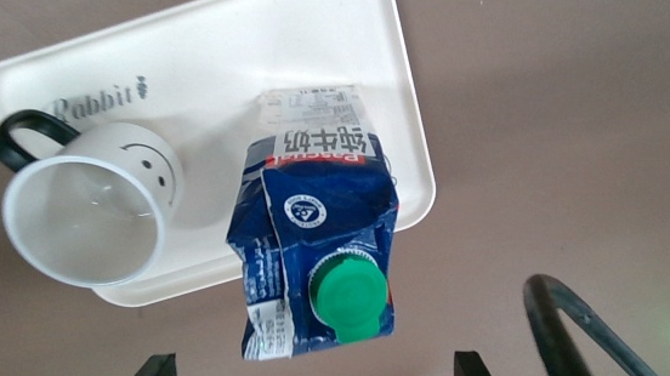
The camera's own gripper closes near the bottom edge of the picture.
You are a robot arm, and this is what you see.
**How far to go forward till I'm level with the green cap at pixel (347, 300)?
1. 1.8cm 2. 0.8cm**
1

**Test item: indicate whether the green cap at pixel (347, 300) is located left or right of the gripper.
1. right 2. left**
1

